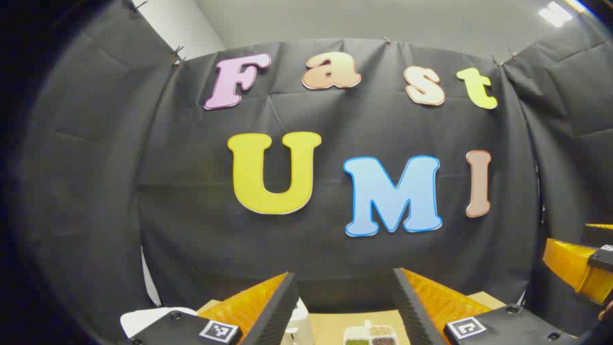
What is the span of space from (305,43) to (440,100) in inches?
27.95

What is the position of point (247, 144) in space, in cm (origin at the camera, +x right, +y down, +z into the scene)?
(-22.8, -12.2, 80.5)

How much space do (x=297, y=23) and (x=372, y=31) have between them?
30.00 inches

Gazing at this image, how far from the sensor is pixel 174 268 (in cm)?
77.0

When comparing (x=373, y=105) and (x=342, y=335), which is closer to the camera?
(x=342, y=335)

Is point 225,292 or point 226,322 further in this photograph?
point 225,292

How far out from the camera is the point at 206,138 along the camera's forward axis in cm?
83.9

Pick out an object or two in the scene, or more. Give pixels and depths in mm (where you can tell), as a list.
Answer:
- white holder (298, 329): 436 mm
- white rice cooker (153, 318)

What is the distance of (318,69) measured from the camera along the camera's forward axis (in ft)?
2.777

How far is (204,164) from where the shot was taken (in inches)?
32.30

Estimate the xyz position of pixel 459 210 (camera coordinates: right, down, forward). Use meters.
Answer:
(0.599, 0.168, 0.686)

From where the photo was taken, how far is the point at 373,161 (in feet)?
2.488

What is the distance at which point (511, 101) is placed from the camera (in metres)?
0.567

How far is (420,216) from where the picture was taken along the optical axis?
27.87 inches

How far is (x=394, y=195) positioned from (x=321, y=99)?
50.6 cm

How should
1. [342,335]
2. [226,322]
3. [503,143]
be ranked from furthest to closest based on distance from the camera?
[503,143], [342,335], [226,322]

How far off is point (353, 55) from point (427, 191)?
0.750m

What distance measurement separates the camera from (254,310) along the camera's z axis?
91mm
